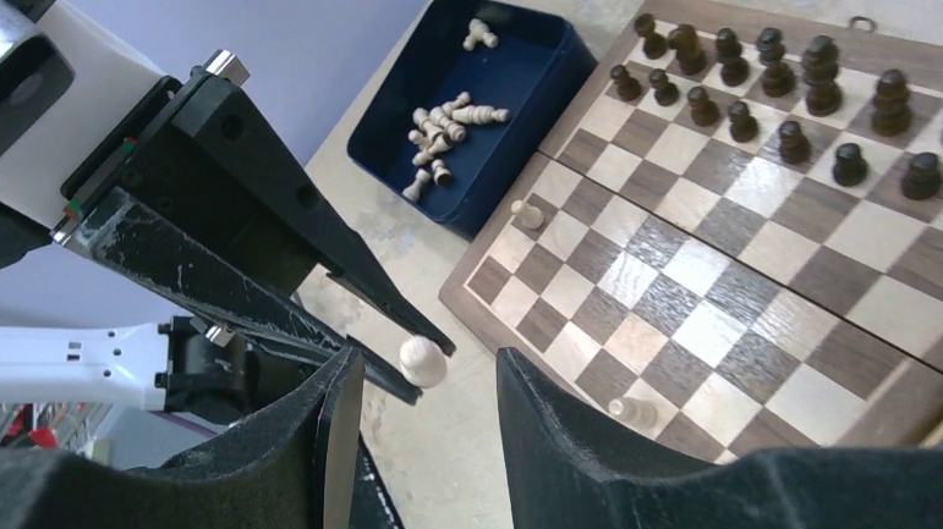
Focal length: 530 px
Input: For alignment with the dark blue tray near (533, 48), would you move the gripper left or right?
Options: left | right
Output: right
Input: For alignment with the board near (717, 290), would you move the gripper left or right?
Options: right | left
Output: right
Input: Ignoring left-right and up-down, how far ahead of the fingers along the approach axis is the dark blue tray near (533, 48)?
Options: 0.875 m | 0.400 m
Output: 0.400 m
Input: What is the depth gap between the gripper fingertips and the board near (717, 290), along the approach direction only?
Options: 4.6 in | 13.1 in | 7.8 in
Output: 4.6 in
